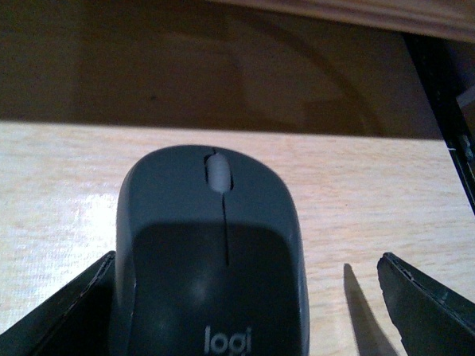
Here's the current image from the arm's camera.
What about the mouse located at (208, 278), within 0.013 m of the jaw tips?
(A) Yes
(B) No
(B) No

